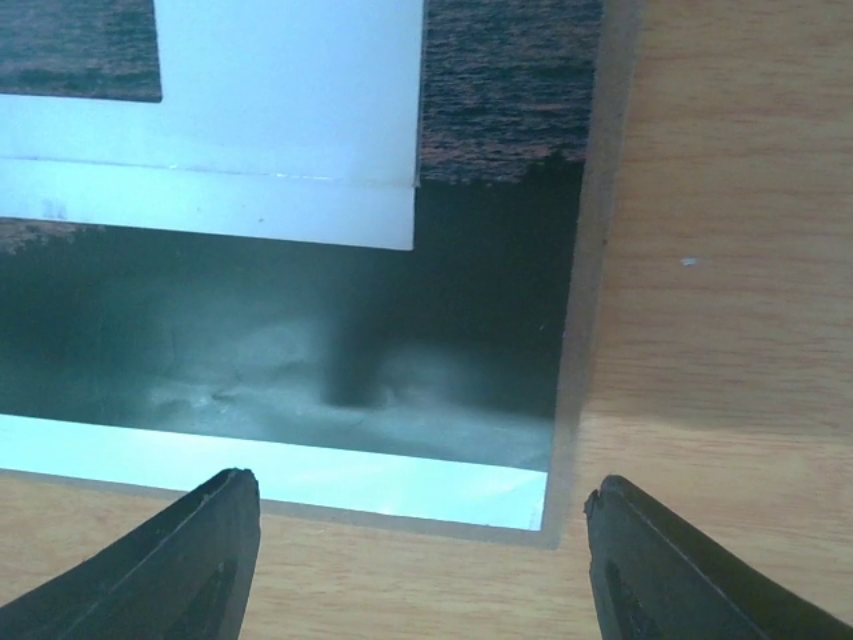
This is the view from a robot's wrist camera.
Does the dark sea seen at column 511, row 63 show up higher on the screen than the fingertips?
Yes
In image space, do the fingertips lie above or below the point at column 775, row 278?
Below
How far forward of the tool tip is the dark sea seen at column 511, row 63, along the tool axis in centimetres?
3.6 cm
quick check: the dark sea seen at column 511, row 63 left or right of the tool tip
Right
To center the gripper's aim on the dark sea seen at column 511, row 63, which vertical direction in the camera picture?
Up
